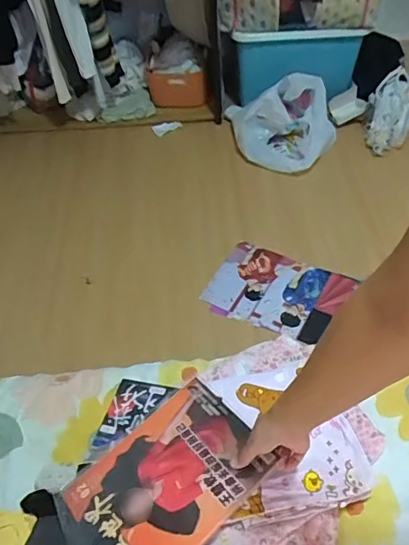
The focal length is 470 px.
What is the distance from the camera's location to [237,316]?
1.370 m

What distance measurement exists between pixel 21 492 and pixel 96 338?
980 millimetres

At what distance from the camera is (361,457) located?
709mm

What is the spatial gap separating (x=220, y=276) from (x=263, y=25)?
0.869 meters

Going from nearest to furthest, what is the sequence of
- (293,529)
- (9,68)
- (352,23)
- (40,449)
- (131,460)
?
(293,529)
(131,460)
(40,449)
(352,23)
(9,68)

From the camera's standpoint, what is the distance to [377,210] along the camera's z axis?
1787 millimetres

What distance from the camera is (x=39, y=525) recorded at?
69.7 cm

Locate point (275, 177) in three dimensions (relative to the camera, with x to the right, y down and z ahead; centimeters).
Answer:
(27.1, -35.0, 177.6)

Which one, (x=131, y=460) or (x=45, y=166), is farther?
(x=45, y=166)

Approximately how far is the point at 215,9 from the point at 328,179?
687 millimetres

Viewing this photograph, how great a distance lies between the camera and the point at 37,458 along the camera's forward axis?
79.0 cm

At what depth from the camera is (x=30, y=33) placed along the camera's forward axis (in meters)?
1.880

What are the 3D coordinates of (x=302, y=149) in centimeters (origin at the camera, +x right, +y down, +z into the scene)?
(36.7, -44.9, 175.3)

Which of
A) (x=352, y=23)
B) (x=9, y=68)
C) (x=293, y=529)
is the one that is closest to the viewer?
(x=293, y=529)

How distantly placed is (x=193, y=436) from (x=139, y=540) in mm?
162

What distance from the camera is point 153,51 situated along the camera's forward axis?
189.7 cm

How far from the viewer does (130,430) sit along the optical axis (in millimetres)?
781

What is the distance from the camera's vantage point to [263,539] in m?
0.627

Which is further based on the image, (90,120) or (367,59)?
(90,120)

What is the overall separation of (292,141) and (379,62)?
1.470 ft

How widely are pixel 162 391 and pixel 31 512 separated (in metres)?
0.269

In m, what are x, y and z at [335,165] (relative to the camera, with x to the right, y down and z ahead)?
(0.492, -0.394, 1.754)

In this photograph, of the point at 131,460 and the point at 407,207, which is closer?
the point at 131,460
